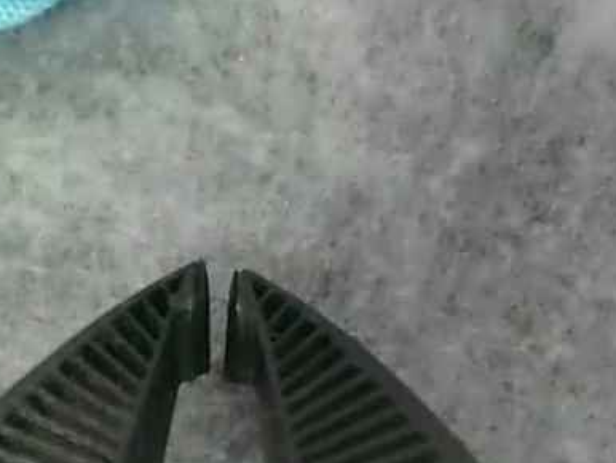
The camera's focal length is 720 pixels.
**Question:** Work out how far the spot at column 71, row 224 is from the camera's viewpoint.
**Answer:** ~15.0 centimeters

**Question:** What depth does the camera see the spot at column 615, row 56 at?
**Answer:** ~17.1 centimeters

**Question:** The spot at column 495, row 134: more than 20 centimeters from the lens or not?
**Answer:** no

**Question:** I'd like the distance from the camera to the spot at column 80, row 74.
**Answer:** ~15.1 centimeters

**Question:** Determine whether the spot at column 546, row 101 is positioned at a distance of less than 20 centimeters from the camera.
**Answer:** yes

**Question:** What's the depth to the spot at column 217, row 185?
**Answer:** ~15.5 centimeters

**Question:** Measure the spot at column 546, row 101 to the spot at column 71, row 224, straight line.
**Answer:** ~11.0 centimeters

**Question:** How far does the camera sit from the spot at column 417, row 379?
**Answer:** ~16.2 centimeters

